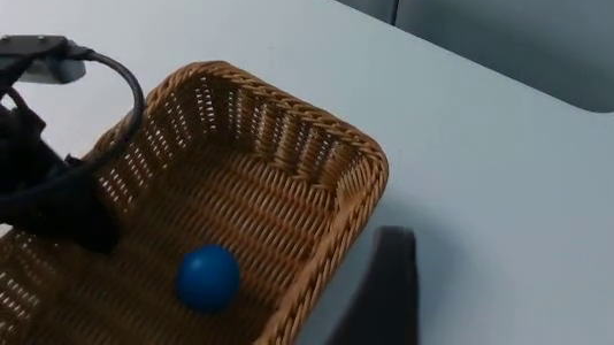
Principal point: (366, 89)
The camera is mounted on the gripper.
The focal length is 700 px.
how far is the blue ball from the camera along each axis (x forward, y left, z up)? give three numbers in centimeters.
[48.2, 10.8, -12.9]
